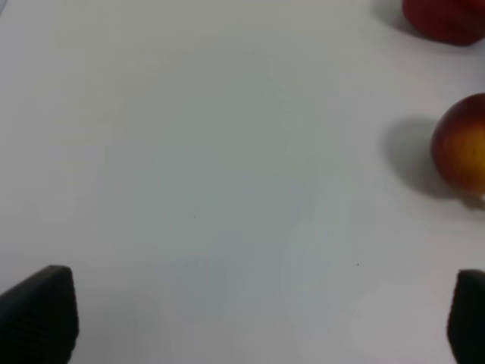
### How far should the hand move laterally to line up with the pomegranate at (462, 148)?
16 centimetres right

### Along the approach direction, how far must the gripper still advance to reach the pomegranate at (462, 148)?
23 centimetres

